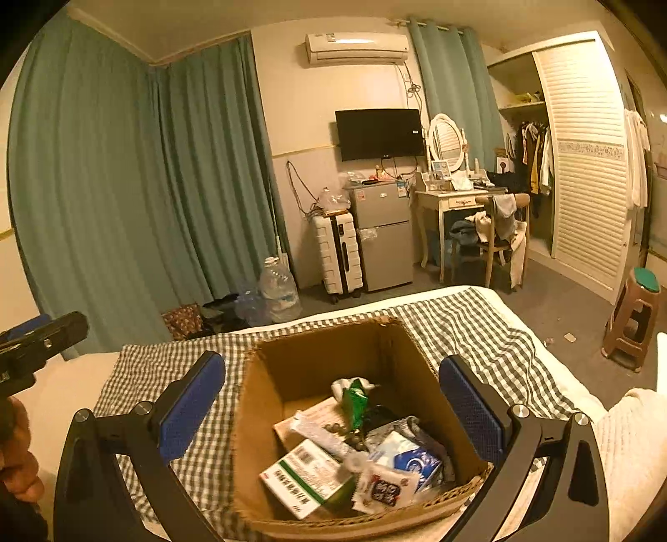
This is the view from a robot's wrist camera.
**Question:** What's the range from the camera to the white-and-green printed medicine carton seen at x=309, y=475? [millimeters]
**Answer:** From the viewpoint of this photo, the white-and-green printed medicine carton seen at x=309, y=475 is 212 millimeters away.

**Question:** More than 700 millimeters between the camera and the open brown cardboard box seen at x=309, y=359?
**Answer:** no

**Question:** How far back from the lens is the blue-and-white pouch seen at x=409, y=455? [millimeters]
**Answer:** The blue-and-white pouch seen at x=409, y=455 has a depth from the camera of 215 millimeters.

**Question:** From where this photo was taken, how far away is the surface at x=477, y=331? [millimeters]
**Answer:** Seen from the camera, the surface at x=477, y=331 lies at a depth of 478 millimeters.

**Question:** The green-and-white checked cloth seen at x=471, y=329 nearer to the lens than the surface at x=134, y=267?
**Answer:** yes

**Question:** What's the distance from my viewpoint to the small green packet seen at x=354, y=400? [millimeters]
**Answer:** The estimated depth of the small green packet seen at x=354, y=400 from the camera is 337 millimeters.

